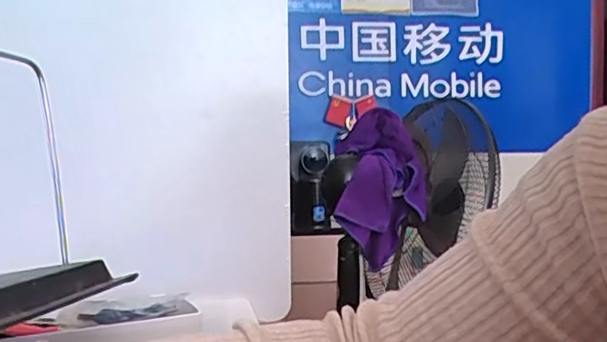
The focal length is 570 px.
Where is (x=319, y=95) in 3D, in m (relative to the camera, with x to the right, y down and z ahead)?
(0.065, -0.297, 2.253)

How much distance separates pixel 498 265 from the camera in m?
0.274

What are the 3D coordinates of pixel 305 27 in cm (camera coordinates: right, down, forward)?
(0.8, -56.7, 227.5)

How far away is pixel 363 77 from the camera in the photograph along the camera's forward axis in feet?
7.697

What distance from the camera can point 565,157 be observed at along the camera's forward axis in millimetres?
267

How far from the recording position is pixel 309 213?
6.999ft

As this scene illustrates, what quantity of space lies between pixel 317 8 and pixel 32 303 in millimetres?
2174

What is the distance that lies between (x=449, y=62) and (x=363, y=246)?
5.109 feet

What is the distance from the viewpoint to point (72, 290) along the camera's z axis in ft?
1.128

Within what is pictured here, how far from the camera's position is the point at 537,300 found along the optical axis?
0.261 metres

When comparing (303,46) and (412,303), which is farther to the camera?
(303,46)

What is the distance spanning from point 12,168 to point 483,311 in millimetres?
413

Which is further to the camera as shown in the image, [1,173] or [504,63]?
[504,63]

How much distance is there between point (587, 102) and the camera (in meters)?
2.493

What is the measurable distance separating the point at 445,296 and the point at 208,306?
34.7 centimetres

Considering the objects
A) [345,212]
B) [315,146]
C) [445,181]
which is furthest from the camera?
[315,146]

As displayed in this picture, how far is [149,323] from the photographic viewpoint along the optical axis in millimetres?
463

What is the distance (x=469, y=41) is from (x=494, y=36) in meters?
0.120

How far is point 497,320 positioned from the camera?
0.892 ft

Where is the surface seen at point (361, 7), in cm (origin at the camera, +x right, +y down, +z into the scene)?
(24.3, -68.6, 241.2)

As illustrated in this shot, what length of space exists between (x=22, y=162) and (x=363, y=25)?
6.663ft

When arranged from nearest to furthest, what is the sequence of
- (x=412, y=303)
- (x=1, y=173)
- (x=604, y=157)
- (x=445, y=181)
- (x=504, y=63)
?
(x=604, y=157) → (x=412, y=303) → (x=1, y=173) → (x=445, y=181) → (x=504, y=63)
